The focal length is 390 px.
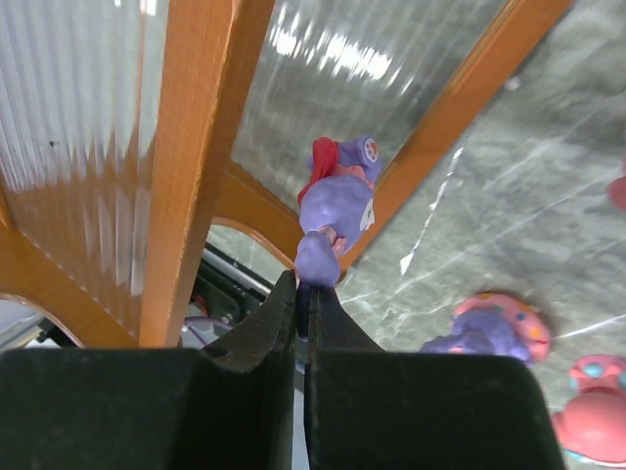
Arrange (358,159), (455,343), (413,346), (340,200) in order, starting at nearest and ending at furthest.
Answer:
(340,200)
(358,159)
(455,343)
(413,346)

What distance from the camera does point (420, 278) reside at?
11.26 inches

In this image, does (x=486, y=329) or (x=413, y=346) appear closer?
(x=486, y=329)

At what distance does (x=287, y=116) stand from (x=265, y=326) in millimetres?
212

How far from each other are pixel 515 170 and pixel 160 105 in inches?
7.39

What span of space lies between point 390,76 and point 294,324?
0.577 feet

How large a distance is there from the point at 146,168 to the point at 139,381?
0.091 metres

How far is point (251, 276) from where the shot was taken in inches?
16.31

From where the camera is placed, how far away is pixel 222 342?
0.264 ft

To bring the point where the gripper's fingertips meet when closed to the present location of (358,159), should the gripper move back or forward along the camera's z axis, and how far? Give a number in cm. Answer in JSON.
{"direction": "forward", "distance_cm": 2.2}

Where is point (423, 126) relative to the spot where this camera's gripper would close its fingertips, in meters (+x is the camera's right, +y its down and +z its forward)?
(0.059, -0.073, 0.050)

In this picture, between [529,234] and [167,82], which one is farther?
[529,234]

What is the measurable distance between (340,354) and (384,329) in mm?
318

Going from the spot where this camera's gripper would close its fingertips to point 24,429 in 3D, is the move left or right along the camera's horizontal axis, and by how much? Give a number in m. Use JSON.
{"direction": "left", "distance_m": 0.018}

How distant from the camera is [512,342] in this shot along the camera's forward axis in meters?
0.227

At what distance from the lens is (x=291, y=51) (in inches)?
9.61

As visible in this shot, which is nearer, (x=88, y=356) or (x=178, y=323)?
(x=88, y=356)

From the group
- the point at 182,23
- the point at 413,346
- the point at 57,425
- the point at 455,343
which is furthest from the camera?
the point at 413,346

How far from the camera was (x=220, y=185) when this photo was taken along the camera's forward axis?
10.6cm

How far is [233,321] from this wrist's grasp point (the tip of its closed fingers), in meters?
0.347

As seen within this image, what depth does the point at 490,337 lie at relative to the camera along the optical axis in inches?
8.62

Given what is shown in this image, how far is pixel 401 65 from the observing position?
8.40 inches

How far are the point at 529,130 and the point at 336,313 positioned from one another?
160mm

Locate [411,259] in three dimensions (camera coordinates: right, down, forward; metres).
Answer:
(0.067, 0.020, 0.282)

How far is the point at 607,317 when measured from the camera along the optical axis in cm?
22.4

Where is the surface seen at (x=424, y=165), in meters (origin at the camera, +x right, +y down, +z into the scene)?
(0.059, -0.038, 0.217)

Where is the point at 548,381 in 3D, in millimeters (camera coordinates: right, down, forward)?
(162, 106, 270)
